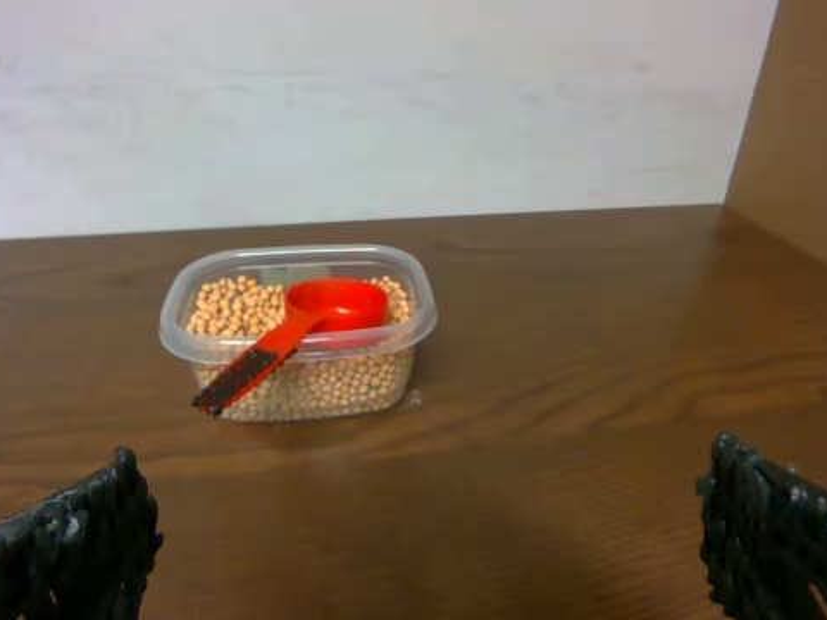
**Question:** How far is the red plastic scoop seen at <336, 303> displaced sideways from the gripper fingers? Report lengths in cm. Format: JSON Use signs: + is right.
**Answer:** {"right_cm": -5.3}

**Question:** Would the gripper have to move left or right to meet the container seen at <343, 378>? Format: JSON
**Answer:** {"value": "left"}

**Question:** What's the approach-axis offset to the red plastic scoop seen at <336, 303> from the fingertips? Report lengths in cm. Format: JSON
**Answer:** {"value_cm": 25.7}

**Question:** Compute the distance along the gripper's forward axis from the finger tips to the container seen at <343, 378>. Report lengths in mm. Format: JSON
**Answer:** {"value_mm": 205}

